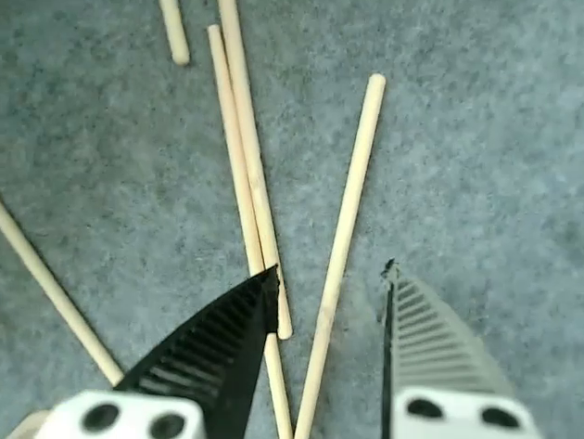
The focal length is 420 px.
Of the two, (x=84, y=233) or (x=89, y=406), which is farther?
(x=84, y=233)

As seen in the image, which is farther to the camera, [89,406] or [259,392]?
[259,392]

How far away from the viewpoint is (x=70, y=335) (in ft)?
0.53

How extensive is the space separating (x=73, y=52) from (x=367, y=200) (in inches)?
4.03

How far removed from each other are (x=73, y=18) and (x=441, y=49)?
0.11 metres

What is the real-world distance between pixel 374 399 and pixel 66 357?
121 mm

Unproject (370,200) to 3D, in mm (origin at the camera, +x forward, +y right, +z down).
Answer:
(136, 25, -6)

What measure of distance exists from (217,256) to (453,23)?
10.1 centimetres

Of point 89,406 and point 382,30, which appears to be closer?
point 89,406

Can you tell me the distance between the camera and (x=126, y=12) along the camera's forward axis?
0.12 m

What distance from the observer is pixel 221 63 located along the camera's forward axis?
0.13 metres

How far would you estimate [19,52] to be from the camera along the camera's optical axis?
0.13 metres

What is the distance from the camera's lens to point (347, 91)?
128 mm

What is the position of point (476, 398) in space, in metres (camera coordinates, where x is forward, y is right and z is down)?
(0.078, 0.033, 0.032)

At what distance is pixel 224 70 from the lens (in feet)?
0.42

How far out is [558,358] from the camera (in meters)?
0.15

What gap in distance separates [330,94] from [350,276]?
0.198 ft

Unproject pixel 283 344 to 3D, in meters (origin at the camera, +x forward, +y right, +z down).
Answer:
(0.155, -0.003, 0.046)

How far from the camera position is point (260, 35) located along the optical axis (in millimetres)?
125

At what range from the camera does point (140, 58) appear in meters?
0.13

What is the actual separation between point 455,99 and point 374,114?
2.4cm
